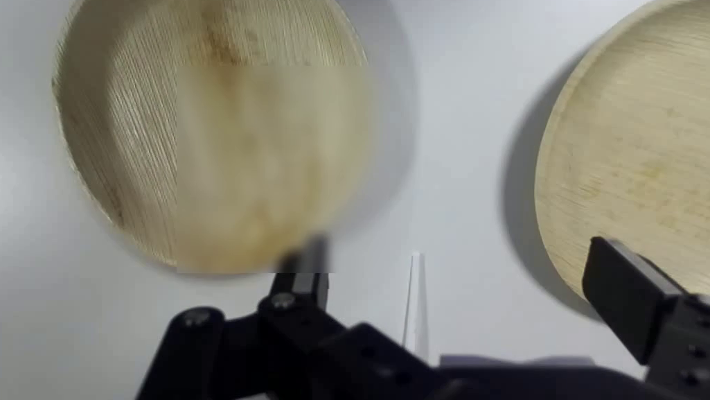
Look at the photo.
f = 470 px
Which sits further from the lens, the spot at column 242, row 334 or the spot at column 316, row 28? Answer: the spot at column 316, row 28
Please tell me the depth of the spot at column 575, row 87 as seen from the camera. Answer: 33.6 centimeters
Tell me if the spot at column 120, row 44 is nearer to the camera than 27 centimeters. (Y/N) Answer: N
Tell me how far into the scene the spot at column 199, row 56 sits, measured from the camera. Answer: 37.5 centimeters
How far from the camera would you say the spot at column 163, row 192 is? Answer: 40.0 centimeters
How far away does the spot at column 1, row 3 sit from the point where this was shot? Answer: 38.5 centimeters
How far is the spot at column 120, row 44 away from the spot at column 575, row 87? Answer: 34.8 centimeters
